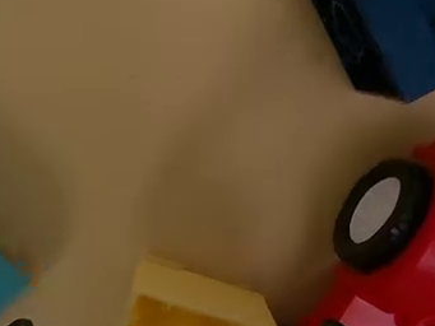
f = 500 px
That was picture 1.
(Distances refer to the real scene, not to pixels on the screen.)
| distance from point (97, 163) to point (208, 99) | 32 millimetres |
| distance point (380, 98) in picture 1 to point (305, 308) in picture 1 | 57 millimetres |
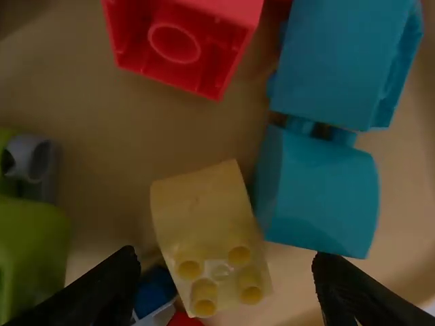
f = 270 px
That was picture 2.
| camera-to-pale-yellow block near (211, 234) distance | 86 millimetres |
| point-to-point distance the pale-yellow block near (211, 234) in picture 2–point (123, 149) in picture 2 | 43 millimetres |
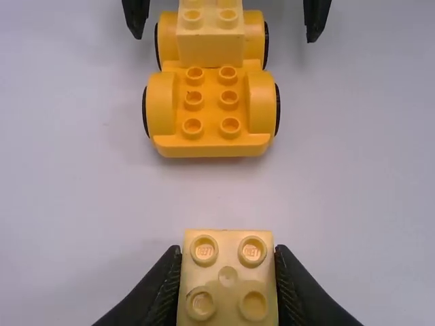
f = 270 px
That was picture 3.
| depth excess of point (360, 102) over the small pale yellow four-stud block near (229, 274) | 66 millimetres |
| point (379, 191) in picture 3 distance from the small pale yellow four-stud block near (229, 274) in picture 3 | 85 millimetres |
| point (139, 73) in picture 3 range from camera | 162 millimetres |
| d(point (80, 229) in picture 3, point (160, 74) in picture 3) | 77 millimetres |
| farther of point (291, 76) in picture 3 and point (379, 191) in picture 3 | point (291, 76) in picture 3 |
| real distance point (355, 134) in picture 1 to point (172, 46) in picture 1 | 50 millimetres |
